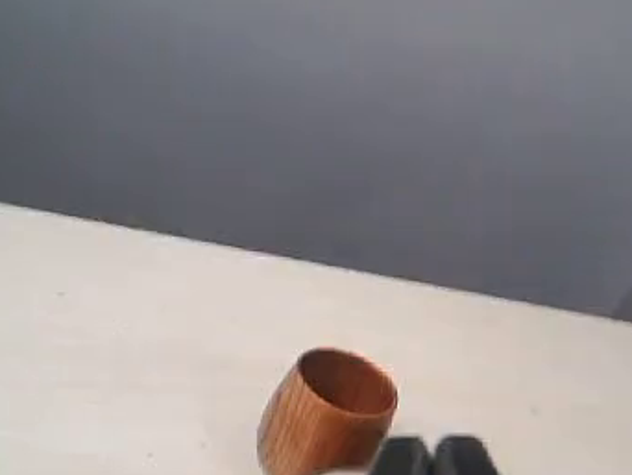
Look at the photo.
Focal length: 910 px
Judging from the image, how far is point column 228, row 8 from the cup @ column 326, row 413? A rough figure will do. Between point column 228, row 8 and the cup @ column 326, row 413, the distance is 0.57 metres.
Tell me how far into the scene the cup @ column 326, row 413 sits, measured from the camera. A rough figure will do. The photo places the cup @ column 326, row 413 at a depth of 0.52 metres.
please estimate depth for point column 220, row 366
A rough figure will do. Point column 220, row 366 sits 0.66 metres from the camera.
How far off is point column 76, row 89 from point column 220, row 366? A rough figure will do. Measured point to point, point column 220, row 366 and point column 76, row 89 are 0.45 metres apart.
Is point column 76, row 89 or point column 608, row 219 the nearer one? Point column 76, row 89 and point column 608, row 219 differ in depth, and the closer of them is point column 76, row 89.
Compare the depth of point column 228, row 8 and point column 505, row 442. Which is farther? Between point column 505, row 442 and point column 228, row 8, the one that lies farther from the camera is point column 228, row 8.
